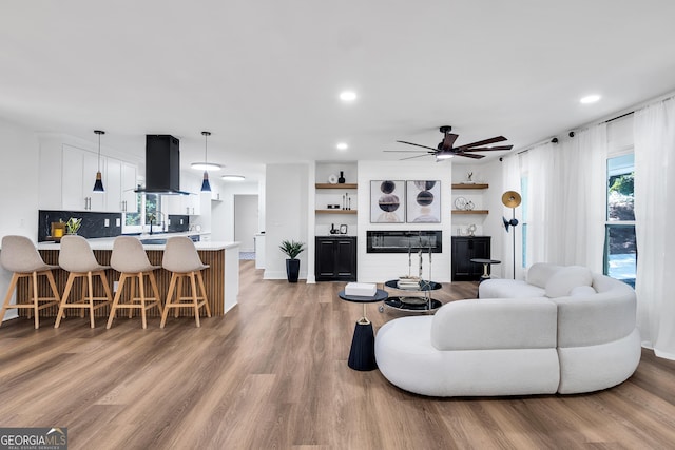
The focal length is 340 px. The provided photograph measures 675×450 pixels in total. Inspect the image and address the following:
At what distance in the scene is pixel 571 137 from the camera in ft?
15.1

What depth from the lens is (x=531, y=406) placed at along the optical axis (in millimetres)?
2301

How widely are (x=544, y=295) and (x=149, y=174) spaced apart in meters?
5.41

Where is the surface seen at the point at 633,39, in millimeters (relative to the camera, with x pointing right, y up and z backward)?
(2035, 1277, -2316)

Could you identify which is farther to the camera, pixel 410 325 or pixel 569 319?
pixel 410 325

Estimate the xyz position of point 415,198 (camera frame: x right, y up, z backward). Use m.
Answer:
(1.60, 0.54, -6.96)

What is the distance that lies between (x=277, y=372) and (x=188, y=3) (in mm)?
2670

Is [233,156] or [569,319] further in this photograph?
[233,156]

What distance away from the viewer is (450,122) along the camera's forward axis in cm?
425

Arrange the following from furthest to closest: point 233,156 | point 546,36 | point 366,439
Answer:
point 233,156
point 546,36
point 366,439

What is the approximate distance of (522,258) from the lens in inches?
238

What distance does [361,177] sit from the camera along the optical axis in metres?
6.93

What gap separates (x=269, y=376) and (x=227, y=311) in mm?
2159

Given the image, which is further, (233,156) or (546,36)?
(233,156)

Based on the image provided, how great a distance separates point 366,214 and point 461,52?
4587 millimetres

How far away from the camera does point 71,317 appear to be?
14.2ft

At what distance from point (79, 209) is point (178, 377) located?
4011 mm

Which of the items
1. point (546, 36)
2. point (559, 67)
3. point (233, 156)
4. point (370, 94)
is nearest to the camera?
point (546, 36)

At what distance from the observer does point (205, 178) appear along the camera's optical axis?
5.48m

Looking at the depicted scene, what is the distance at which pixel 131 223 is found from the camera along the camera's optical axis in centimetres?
687

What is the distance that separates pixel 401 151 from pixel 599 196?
2.86 m

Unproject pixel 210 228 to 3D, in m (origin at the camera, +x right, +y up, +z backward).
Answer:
(-3.63, -0.09, -9.62)

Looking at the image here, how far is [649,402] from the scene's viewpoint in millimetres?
2352
